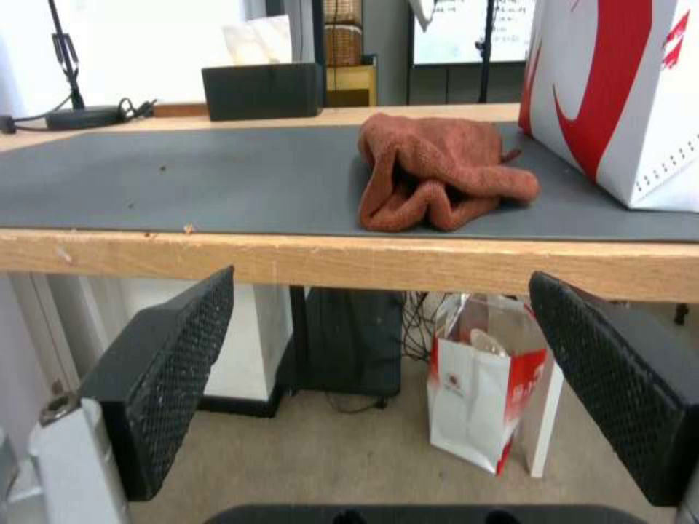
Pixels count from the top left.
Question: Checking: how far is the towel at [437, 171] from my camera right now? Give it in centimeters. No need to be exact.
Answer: 21 centimeters

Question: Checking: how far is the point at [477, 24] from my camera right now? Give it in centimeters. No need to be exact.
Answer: 222 centimeters

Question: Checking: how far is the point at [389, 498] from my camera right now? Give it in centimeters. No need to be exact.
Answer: 100 centimeters

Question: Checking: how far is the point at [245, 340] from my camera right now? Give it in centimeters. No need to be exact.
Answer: 115 centimeters

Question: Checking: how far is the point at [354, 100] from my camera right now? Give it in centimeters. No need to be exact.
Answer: 236 centimeters

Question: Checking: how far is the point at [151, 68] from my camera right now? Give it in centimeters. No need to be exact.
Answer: 89 centimeters

